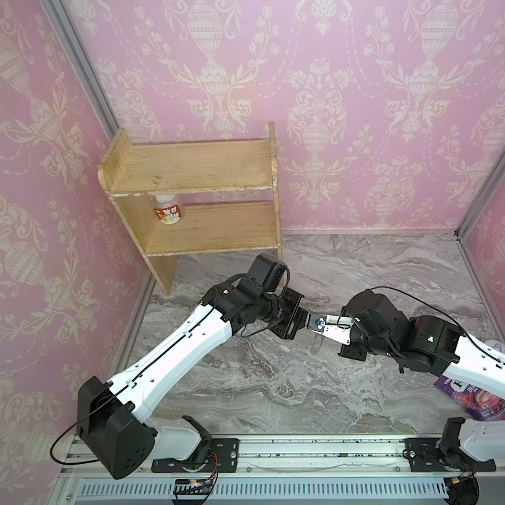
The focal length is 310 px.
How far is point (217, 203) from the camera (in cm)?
116.9
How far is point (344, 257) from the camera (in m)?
1.155
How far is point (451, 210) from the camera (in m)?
1.194
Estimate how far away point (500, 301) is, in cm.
105.3
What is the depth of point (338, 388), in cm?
85.2
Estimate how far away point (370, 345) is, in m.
0.561
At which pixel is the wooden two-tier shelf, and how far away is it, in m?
(203, 197), 1.157 m
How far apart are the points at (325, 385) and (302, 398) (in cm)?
7.0
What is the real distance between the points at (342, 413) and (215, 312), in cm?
50.1
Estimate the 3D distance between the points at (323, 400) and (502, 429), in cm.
40.9
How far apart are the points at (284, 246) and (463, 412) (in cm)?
75.7
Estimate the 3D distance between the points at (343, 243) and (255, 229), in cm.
40.1
